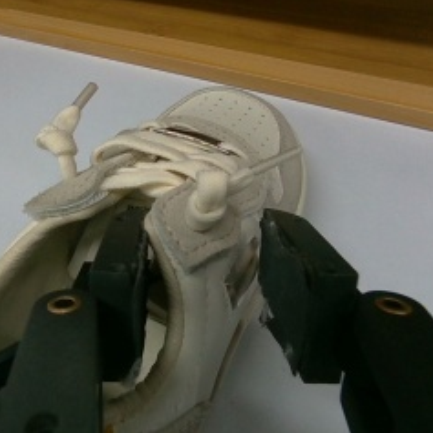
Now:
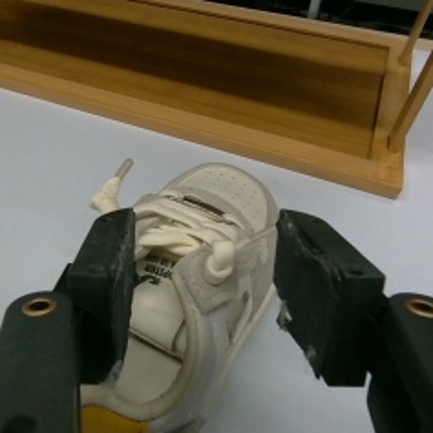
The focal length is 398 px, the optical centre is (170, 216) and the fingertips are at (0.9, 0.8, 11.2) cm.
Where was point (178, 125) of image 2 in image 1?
[288, 81]
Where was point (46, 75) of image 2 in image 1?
[119, 29]
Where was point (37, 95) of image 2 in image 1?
[110, 56]
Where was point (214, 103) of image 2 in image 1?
[346, 49]
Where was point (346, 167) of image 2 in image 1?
out of view
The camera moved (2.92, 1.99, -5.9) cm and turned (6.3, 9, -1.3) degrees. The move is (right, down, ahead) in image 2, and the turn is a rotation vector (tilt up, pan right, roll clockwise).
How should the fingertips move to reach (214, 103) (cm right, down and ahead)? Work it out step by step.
Same point in image 1: (346, 49)
Lens distortion: small
With the camera's turn undone = (346, 49) rotated by (-6.3, -9, 1.3) degrees = (273, 109)
Disparity in x = 273 − 214 = 59 px
Pixels from centre = 273 − 170 = 103 px
Depth = (focal length × move right − pixels from centre × move ahead) / disparity = (398 × 2.92 − 103 × (-5.9)) / 59 = (1162.16 − (-607.7)) / 59 = 1769.86 / 59 = 30.0 cm
Right of the camera = (x − centre x) × depth / focal length = (214 − 170) × 30.0 / 398 = 3.3 cm
Down from the camera = (y − centre y) × depth / focal length = (103 − 216) × 30.0 / 398 = -8.5 cm
From the fingertips = (right, down, depth) − fingertips = (3.3, -8.5, 30.0) − (0.9, 0.8, 11.2) = (2.4, -9.3, 18.8) cm
Between the fingers? no
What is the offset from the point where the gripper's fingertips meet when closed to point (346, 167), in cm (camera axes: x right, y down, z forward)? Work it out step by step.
Same point in image 1: out of view, so can't triangulate
Depth ≈ 24.4 cm
Right of the camera = (x − centre x) × depth / focal length = (346 − 170) × 24.4 / 398 = 10.8 cm
Down from the camera = (y − centre y) × depth / focal length = (167 − 216) × 24.4 / 398 = -3.0 cm
From the fingertips = (right, down, depth) − fingertips = (10.8, -3.0, 24.4) − (0.9, 0.8, 11.2) = (9.9, -3.8, 13.2) cm
Between the fingers? no
